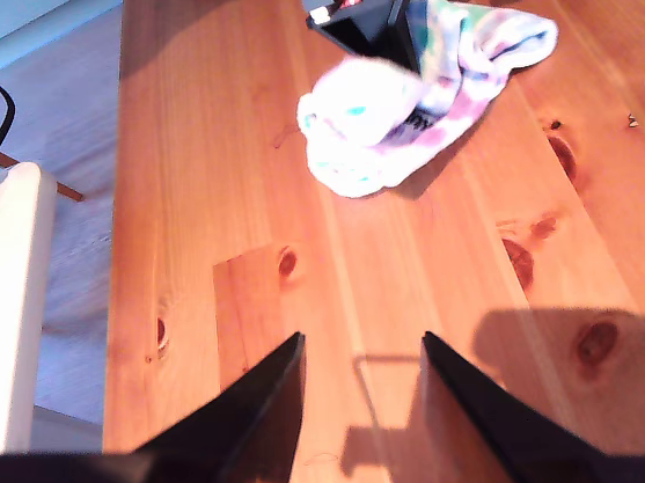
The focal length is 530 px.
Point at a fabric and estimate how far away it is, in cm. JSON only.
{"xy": [374, 119], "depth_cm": 29.1}
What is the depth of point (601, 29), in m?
0.339
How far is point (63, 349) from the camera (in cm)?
141.5
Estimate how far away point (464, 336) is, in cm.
28.3
